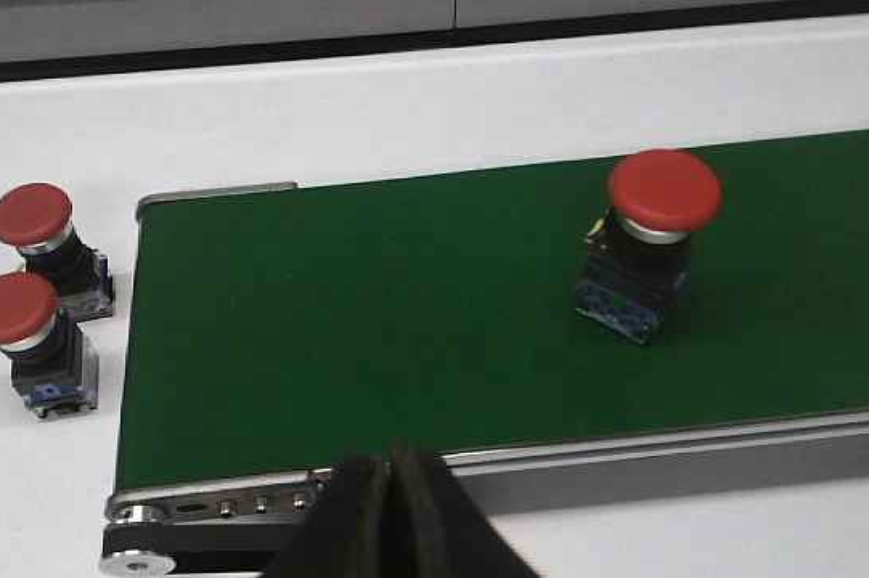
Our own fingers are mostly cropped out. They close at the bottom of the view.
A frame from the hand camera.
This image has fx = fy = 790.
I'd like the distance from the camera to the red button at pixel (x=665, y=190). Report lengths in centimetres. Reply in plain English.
The depth is 29.1 centimetres.
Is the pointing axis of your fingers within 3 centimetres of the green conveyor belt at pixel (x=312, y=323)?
no
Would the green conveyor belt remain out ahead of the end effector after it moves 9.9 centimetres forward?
yes
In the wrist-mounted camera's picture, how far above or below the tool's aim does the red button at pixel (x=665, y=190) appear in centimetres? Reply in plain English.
Looks like 1.7 centimetres up.
